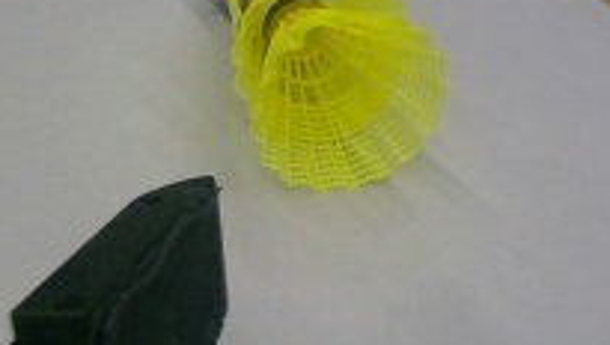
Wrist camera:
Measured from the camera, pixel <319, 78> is 22.7 cm away.
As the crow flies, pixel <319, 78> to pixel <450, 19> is 14.7 cm.
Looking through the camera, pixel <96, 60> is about 25.6 cm away.
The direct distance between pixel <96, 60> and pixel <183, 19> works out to 4.9 cm.
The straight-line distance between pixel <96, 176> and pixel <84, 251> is 13.6 cm.
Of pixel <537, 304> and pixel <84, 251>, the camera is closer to pixel <84, 251>.
